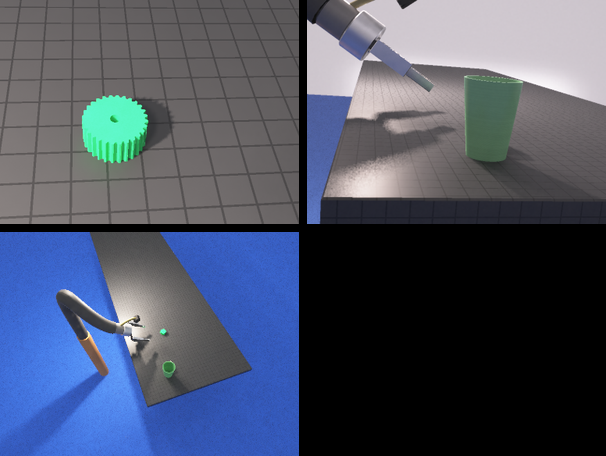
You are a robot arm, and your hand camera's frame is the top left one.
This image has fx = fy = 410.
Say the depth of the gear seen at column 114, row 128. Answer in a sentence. The depth is 23.8 cm.
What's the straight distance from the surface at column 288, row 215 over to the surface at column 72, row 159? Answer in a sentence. That's roughly 12.8 cm.
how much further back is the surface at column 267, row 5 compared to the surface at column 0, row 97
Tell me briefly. Something like 9.6 cm.
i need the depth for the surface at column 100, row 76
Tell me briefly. Around 29.3 cm.
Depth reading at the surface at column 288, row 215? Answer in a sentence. It's 22.9 cm away.
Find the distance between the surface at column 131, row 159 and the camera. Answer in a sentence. The surface at column 131, row 159 sits about 24.6 cm away.
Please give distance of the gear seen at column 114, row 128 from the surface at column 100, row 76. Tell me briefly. Around 6.6 cm.
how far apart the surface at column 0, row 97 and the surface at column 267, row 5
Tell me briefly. 23.6 cm
